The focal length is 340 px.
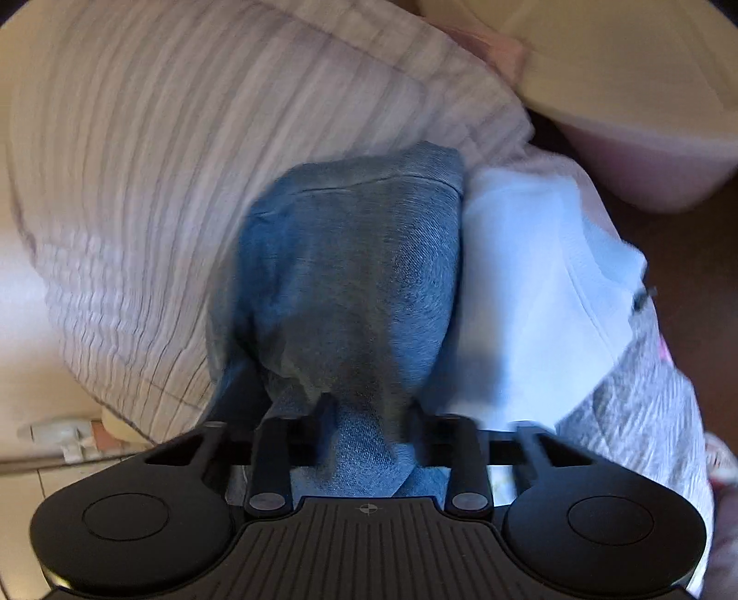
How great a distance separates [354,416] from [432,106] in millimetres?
208

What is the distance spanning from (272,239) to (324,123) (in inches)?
3.46

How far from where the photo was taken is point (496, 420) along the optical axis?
15.0 cm

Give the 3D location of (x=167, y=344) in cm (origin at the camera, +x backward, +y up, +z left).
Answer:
(-35.6, -2.5, 23.2)

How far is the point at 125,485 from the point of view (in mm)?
53

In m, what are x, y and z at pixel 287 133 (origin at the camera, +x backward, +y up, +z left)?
(-0.206, 0.130, 0.054)

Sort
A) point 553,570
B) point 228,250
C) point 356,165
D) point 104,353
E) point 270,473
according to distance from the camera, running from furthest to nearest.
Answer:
point 104,353
point 228,250
point 356,165
point 270,473
point 553,570

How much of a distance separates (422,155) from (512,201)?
0.053 metres

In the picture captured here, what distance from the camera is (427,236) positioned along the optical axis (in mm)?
150

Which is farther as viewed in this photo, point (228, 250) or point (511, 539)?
point (228, 250)

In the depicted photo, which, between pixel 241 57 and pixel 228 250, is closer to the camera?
pixel 241 57

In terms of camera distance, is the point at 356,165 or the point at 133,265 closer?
the point at 356,165

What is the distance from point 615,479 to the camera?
0.054 meters

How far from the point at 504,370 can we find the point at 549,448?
0.072 meters

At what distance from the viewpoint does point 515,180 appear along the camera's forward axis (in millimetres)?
147

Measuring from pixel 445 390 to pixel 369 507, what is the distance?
0.364 ft

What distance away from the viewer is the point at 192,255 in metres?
0.265

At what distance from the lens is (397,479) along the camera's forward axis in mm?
157

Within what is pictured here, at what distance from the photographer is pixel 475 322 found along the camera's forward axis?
0.152m

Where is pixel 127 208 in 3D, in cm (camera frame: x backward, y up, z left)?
(-23.4, 9.9, 20.6)

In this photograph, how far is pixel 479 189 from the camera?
14.8cm

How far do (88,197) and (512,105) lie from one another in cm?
37.3

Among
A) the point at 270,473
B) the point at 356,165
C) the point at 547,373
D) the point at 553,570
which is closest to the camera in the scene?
the point at 553,570
